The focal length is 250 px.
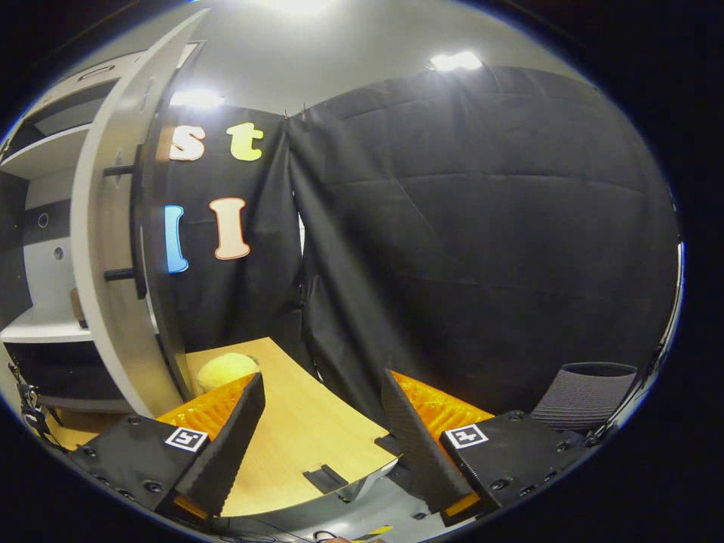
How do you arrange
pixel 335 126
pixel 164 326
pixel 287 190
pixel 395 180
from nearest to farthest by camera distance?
1. pixel 164 326
2. pixel 395 180
3. pixel 335 126
4. pixel 287 190

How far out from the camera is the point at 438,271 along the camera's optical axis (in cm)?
72.0

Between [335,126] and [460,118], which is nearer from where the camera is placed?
[460,118]

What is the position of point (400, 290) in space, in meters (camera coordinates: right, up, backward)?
(0.134, -0.073, -0.810)

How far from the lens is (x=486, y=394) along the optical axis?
62.8 centimetres

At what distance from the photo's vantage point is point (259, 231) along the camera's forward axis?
103.1 cm

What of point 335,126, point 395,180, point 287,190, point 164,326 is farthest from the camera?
point 287,190

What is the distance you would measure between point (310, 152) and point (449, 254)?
0.827 m

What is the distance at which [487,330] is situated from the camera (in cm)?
63.8

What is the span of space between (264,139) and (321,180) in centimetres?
48.6

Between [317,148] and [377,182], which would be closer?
[377,182]

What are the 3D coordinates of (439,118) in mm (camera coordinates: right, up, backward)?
(290, 582, -629)

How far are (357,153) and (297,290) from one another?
0.763 metres

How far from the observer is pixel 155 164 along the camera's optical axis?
23.9cm

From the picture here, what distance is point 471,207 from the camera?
633 millimetres

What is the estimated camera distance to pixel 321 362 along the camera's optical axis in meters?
1.036

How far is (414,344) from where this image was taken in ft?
2.626

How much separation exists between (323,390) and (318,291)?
22.44 inches

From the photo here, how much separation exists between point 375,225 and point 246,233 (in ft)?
1.947

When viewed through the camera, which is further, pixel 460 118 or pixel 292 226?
pixel 292 226

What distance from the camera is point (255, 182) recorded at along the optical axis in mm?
1004

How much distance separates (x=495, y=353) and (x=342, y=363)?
0.622 meters

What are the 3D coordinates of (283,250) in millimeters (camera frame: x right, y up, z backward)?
(-369, 117, -1081)
